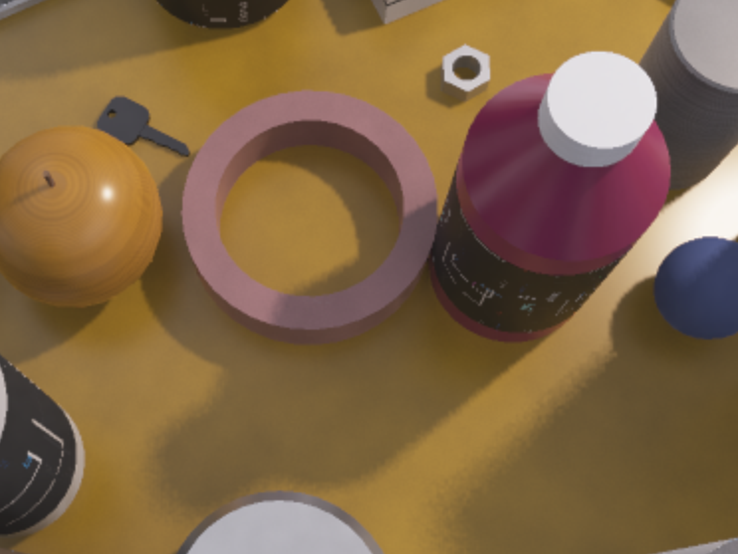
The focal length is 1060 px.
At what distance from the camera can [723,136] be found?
1.366ft

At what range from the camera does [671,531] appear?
0.422m

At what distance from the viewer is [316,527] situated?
0.380 meters

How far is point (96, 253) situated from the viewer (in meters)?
0.386

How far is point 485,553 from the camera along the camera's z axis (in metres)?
0.415

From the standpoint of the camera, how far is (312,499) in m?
0.385

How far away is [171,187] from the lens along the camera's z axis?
45.5 cm

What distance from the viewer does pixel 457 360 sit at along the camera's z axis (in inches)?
17.24

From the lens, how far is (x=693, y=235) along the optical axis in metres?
0.460
